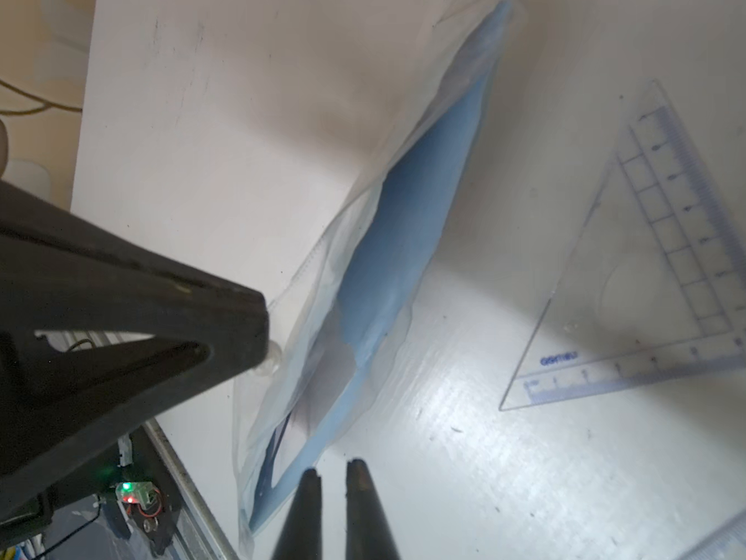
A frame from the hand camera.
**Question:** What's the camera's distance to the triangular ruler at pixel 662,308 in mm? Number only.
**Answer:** 114

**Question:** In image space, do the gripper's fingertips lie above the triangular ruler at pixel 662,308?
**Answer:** no

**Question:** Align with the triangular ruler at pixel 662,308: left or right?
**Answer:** right

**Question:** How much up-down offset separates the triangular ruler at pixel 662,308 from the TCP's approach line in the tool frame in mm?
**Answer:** up 29

